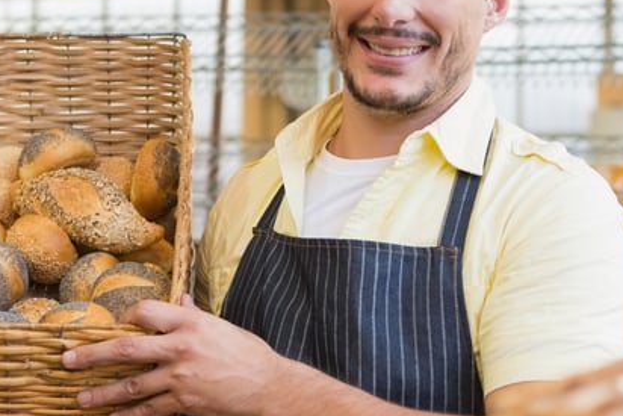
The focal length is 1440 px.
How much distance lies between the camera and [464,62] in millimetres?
1699

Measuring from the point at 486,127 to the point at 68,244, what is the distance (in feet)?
1.68

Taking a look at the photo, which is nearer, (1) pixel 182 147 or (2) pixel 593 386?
(2) pixel 593 386

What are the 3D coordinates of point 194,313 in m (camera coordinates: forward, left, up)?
(1.45, 0.12, -0.11)

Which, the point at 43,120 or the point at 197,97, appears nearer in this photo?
the point at 43,120

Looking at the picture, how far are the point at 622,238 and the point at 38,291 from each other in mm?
698

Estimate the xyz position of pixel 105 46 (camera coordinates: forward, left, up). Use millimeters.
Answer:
(1879, 262, 206)

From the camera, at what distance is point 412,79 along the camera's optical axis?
5.48 ft

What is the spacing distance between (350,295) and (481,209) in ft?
0.58

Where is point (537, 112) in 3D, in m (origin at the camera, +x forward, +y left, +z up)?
(10.62, -1.67, 0.70)

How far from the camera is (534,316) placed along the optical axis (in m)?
1.52

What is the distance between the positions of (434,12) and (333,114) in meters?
0.28

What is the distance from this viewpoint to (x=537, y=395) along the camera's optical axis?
0.71m

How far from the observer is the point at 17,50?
74.4 inches

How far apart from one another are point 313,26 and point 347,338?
9.56 feet

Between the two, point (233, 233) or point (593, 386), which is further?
point (233, 233)

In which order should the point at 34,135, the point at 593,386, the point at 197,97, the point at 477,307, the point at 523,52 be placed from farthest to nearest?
the point at 197,97 > the point at 523,52 > the point at 34,135 > the point at 477,307 > the point at 593,386

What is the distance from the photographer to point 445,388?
1597mm

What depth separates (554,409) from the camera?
2.26ft

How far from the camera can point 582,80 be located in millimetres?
9643

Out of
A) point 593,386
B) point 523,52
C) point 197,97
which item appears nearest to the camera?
point 593,386

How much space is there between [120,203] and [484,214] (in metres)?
0.44

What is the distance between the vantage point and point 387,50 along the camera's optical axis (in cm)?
167
